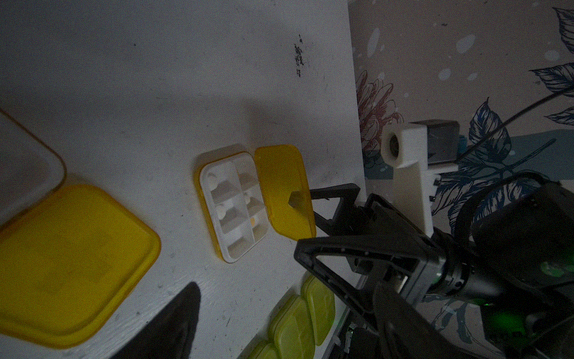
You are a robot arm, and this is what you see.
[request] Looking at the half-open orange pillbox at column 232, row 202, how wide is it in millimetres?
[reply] 105 millimetres.
